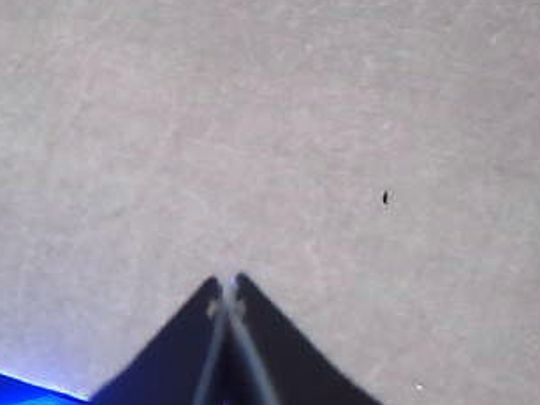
depth of the spot at pixel (124, 231): 39.6 centimetres.
the spot at pixel (329, 118) depth from viewpoint: 38.1 centimetres.
camera depth of the spot at pixel (53, 294): 40.1 centimetres.
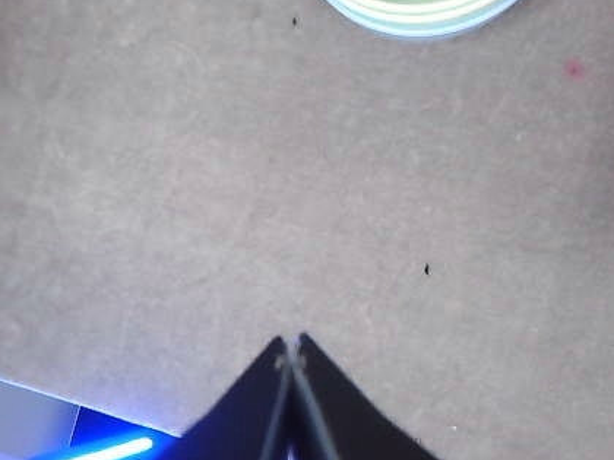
depth of the spot at pixel (421, 440): 36.6 centimetres.
the spot at pixel (611, 162) depth from viewpoint: 35.7 centimetres.
camera depth of the spot at pixel (414, 409): 36.7 centimetres.
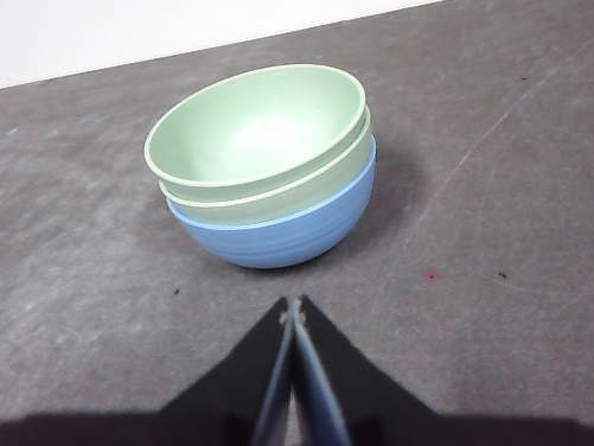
depth of the spot at pixel (476, 388): 24.2 centimetres.
the spot at pixel (266, 352) depth from viewpoint: 10.0 centimetres.
camera depth of the spot at pixel (542, 122): 40.2 centimetres.
